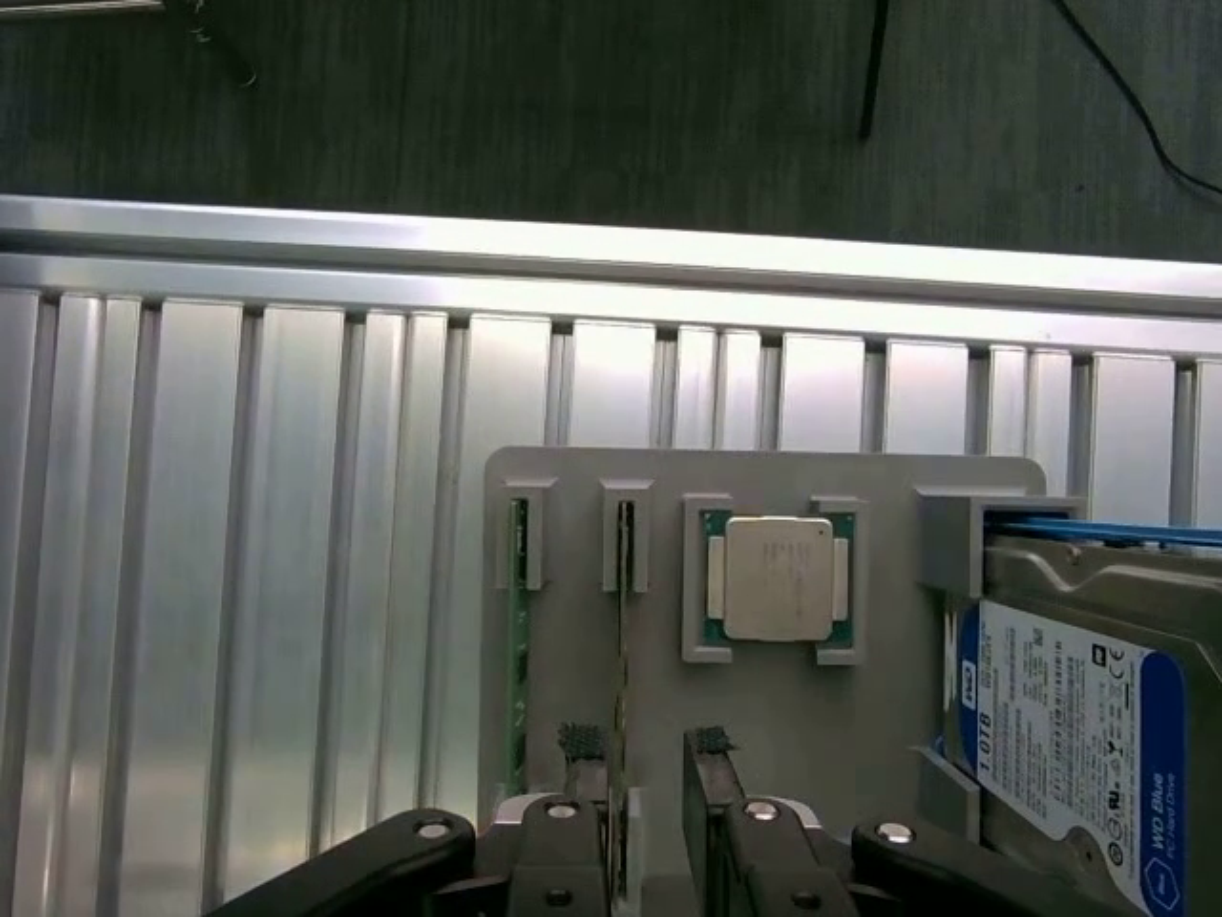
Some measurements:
Question: Would the horizontal pixel coordinate of the centre be larger than that of the grey parts holder at <825, 726>?
Answer: no

Question: Which side edge of the image, right or left, would the grey parts holder at <825, 726> reach first if pushed sideways along the shortest route out?
Answer: right

